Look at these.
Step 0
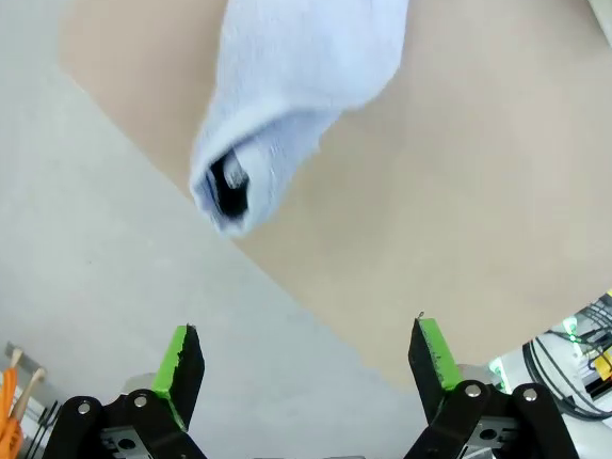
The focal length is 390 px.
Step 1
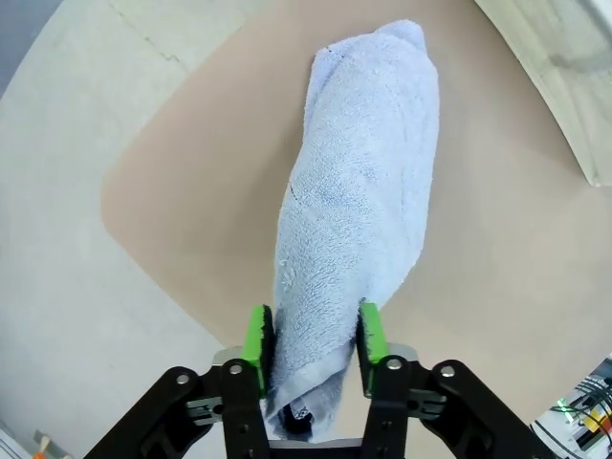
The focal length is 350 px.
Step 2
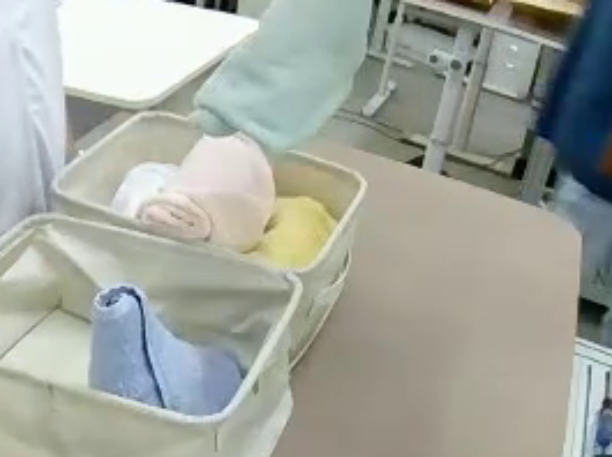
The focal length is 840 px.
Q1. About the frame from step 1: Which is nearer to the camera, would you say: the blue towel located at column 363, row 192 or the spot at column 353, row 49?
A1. The blue towel located at column 363, row 192, by the look of it.

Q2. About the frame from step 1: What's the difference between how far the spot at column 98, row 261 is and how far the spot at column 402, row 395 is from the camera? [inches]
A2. It's 46.0 inches deeper.

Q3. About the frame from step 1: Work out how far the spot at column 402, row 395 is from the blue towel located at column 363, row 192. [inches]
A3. It's about 3.8 inches.

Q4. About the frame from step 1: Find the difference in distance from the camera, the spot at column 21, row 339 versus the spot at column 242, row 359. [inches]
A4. By about 53.2 inches.

